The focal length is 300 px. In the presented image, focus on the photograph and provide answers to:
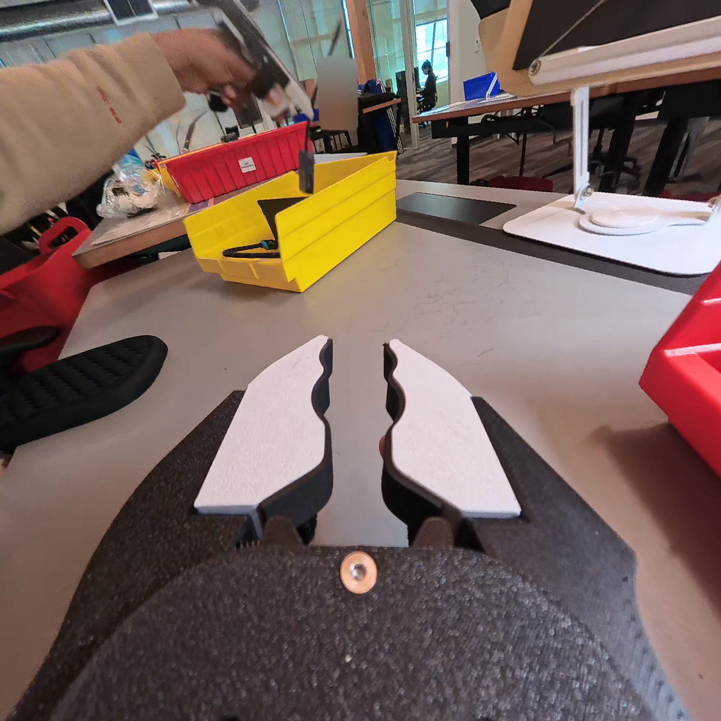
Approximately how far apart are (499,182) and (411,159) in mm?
3252

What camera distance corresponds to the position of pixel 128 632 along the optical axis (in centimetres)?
4.3

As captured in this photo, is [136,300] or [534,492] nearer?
[534,492]

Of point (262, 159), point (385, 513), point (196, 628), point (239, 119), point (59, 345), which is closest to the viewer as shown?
point (196, 628)

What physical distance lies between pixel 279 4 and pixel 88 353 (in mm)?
7509

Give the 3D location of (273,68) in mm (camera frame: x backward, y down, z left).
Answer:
(-393, -379, 112)

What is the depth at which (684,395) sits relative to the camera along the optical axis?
143mm

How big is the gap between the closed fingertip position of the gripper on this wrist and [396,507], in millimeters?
83

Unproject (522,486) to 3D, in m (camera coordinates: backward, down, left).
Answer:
(-0.068, 0.028, -0.036)

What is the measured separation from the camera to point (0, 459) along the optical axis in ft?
1.007

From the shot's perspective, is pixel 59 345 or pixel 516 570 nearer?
pixel 516 570

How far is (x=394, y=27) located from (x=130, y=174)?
19.944 ft

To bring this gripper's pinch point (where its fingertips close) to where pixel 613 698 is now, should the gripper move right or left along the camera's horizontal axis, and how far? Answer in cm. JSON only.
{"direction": "right", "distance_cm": 3.3}

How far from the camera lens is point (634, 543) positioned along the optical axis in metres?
0.139

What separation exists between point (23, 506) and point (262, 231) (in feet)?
1.559

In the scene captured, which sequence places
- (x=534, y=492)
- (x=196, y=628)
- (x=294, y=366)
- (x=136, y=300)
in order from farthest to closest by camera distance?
(x=136, y=300) > (x=294, y=366) > (x=534, y=492) > (x=196, y=628)

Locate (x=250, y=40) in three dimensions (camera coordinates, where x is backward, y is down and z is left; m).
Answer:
(-0.372, -0.394, 0.135)

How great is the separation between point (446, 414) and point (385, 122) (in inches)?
158.44

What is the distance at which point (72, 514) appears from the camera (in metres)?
0.218

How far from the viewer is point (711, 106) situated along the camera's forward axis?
1.012 m

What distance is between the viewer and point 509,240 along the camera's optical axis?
1.297ft

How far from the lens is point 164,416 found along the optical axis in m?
0.279

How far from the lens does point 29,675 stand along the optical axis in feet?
0.494

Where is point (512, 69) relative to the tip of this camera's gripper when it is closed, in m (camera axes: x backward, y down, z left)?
(-0.199, -0.322, -0.173)

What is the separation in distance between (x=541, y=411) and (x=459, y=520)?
17.0 cm

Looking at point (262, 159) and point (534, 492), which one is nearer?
point (534, 492)

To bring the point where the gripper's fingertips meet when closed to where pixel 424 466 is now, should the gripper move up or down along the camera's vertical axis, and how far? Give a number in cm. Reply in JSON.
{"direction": "down", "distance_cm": 3.3}
